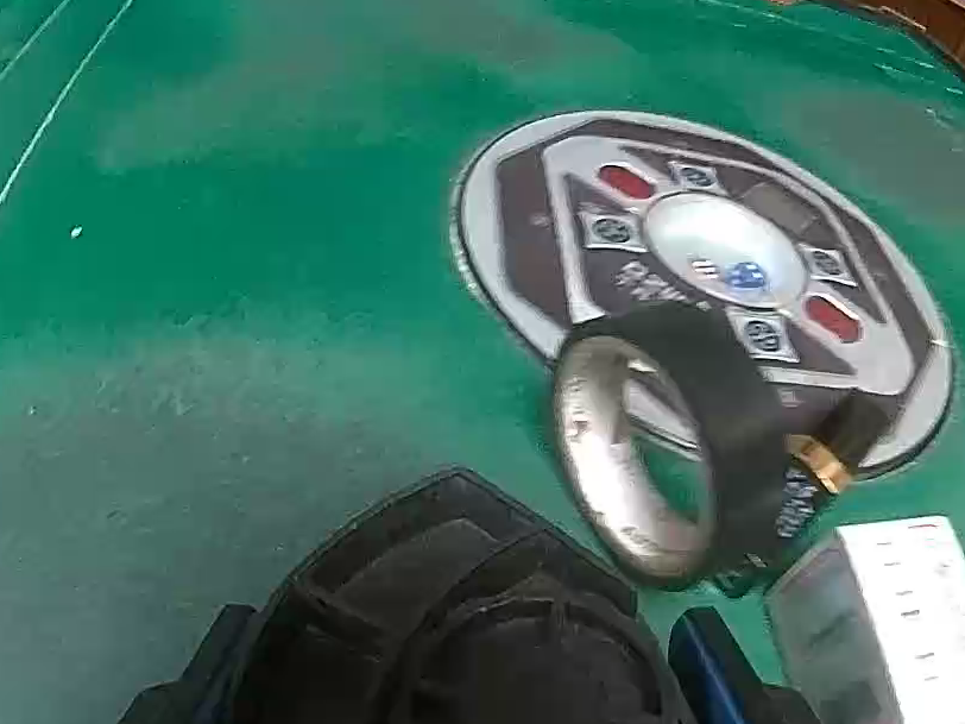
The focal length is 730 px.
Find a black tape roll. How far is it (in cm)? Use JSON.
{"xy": [712, 381], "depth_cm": 12.3}
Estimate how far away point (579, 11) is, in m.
0.380
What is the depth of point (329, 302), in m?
0.200
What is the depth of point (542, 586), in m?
0.108
